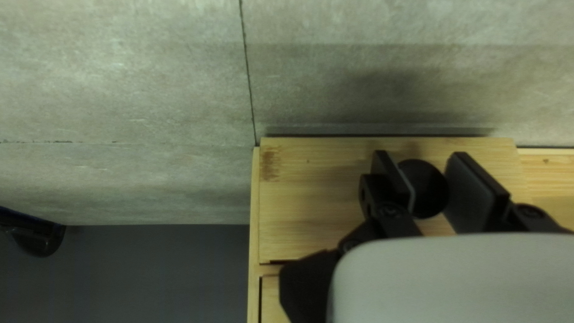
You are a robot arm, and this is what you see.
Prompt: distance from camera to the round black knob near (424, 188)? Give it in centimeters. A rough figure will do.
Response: 15

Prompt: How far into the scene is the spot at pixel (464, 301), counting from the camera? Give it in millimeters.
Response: 66

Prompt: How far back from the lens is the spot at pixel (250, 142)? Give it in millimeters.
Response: 217

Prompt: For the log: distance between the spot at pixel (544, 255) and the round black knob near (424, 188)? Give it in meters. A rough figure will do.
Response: 0.08

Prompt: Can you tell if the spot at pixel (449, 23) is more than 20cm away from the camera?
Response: no

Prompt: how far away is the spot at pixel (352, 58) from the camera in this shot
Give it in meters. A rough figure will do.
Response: 0.14

